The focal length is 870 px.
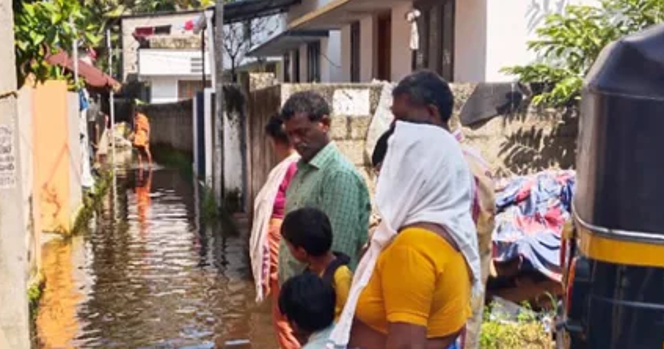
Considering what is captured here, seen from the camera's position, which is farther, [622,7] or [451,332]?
[622,7]

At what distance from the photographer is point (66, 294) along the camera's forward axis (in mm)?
8364

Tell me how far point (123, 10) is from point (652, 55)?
3596cm

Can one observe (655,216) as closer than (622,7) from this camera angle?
Yes

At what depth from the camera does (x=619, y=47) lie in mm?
4091

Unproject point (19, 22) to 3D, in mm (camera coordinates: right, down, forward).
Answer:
(-2272, -1103, 6210)

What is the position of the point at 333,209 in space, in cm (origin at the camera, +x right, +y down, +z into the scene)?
(1, 17, 423)

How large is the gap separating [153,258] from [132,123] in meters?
23.1

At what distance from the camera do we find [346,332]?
286 centimetres

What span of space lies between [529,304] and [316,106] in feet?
10.7

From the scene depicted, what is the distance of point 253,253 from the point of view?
16.6ft

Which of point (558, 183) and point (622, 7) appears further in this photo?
point (622, 7)

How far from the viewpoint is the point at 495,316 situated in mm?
6721

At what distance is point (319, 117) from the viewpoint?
4424 mm

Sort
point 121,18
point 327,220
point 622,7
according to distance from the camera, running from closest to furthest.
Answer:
1. point 327,220
2. point 622,7
3. point 121,18

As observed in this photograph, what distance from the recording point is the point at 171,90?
3981 cm

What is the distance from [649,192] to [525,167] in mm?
4155

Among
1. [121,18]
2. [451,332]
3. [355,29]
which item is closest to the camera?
[451,332]

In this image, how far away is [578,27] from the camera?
8.60m

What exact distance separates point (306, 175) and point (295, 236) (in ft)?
2.70

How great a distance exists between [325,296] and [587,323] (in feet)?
4.34

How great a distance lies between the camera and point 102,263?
393 inches

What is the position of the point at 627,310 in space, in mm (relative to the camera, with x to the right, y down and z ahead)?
(1278, 590, 3917)
